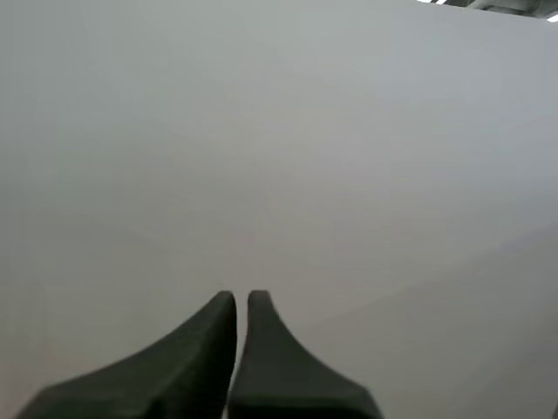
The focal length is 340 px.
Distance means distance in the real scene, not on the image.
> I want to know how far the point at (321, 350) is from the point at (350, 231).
around 19.0 cm
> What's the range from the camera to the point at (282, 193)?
around 45.8 cm
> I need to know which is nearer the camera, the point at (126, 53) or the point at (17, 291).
the point at (126, 53)
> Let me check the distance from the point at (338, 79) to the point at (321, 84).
around 2.2 cm
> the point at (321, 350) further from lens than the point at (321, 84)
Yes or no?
yes
